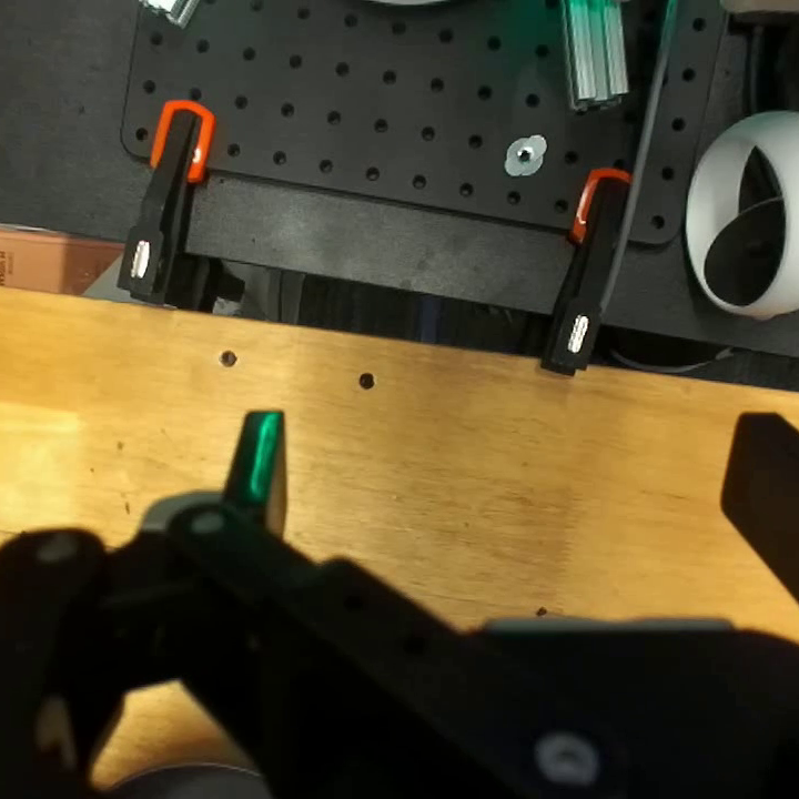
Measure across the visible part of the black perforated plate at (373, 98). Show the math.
Actual size: about 28.6 cm
Opposite edges: (124, 114), (641, 114)
Size in pixels = 641 - 124 = 517 px
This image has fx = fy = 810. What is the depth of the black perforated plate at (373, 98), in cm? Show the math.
Depth = focal length * actual size / size in pixels = 810 * 28.6 / 517 = 44.8 cm
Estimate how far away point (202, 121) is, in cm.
45.0
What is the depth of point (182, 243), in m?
0.462
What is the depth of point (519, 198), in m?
0.446
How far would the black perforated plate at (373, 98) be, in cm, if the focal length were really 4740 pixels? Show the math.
Depth = focal length * actual size / size in pixels = 4740 * 28.6 / 517 = 262.2 cm
